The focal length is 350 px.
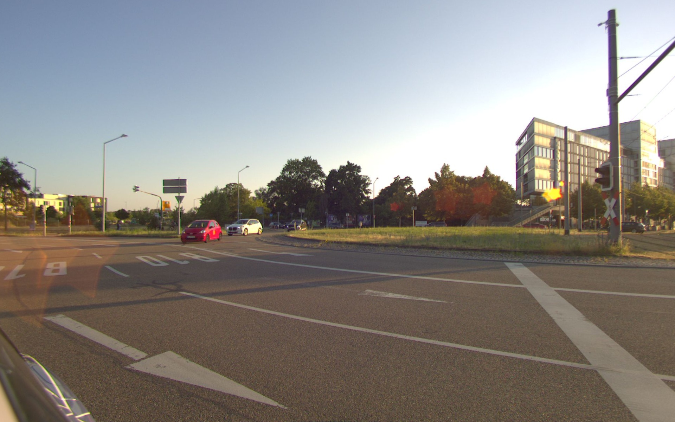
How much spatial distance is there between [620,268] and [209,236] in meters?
20.3

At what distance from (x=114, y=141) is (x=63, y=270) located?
106 feet

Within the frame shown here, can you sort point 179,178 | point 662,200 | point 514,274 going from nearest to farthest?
1. point 514,274
2. point 179,178
3. point 662,200

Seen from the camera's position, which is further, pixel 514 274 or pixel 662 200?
pixel 662 200

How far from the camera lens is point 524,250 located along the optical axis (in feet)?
41.9

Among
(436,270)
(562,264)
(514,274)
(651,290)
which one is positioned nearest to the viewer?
(651,290)

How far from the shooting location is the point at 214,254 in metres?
14.4

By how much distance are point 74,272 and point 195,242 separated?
1213 cm

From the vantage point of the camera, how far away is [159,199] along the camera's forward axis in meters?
52.1

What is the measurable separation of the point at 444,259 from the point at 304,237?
1320 cm

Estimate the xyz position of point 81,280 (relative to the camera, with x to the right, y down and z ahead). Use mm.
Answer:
(-6104, 1673, 8539)

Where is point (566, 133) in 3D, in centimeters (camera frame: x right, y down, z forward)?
(1898, -600, 2838)

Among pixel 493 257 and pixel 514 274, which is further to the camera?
pixel 493 257

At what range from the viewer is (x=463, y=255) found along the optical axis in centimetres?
1226

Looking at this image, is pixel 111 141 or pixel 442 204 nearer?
pixel 111 141

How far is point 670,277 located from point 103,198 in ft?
142

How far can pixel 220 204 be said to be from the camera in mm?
63717

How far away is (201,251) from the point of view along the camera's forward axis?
1648cm

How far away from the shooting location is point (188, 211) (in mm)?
60577

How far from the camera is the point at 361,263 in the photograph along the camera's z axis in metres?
11.1

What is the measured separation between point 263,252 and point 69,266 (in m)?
6.75

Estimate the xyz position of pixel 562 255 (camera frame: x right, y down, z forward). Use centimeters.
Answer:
(793, 152, 1208)

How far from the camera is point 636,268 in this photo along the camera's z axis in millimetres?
9681
